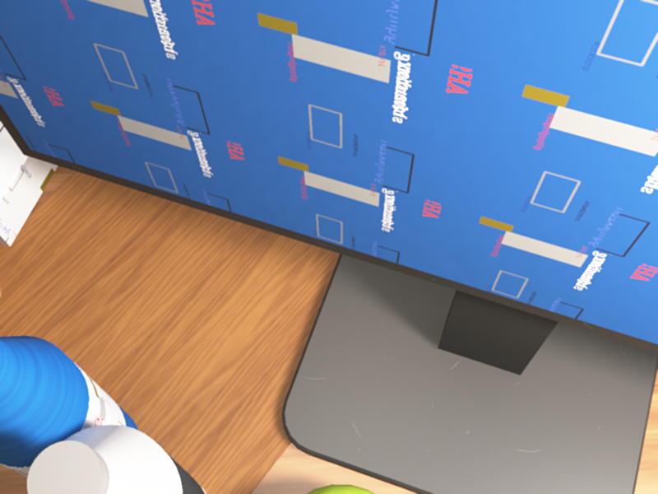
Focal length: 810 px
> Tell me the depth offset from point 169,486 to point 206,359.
approx. 16.2 cm
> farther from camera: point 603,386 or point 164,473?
point 603,386
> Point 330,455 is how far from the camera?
approx. 49.7 cm
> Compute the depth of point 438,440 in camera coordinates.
approx. 50.0 cm
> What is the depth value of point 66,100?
approx. 37.0 cm
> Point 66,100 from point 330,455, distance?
approx. 26.3 cm
